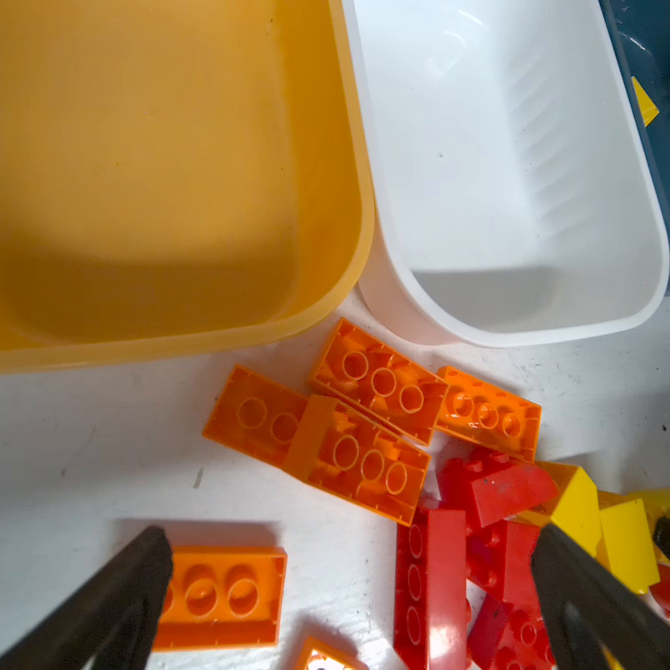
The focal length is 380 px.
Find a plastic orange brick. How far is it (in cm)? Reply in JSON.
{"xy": [364, 373], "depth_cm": 18.0}
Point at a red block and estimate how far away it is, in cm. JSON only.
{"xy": [491, 484], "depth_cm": 17.7}
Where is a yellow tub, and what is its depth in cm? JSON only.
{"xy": [92, 173], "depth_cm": 17.5}
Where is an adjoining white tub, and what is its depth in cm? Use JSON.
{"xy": [520, 252], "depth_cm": 24.6}
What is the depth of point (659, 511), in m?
0.21
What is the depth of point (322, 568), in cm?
17.6
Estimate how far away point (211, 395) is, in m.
0.18
